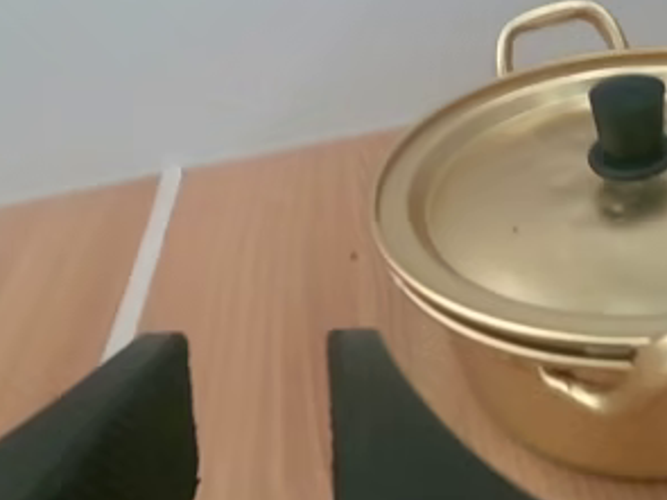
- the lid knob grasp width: 2.0 centimetres
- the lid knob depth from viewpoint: 26.7 centimetres
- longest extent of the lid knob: 3.1 centimetres
